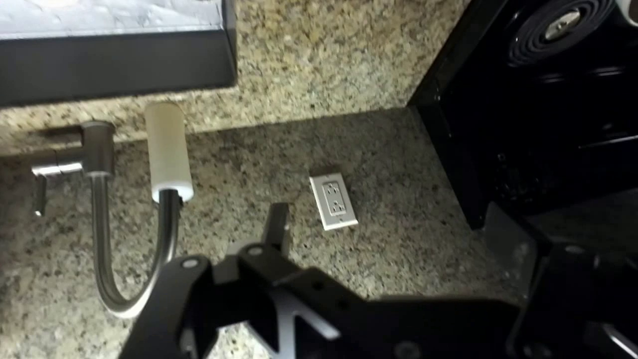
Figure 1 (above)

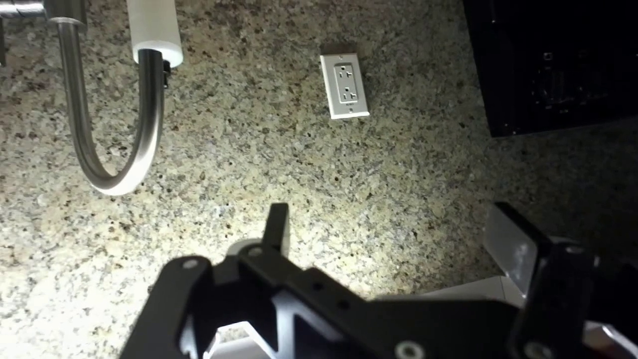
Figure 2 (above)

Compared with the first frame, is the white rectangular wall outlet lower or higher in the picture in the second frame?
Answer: Higher.
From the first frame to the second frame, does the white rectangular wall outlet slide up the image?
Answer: Yes.
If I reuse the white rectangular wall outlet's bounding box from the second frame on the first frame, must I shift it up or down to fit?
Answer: Down.
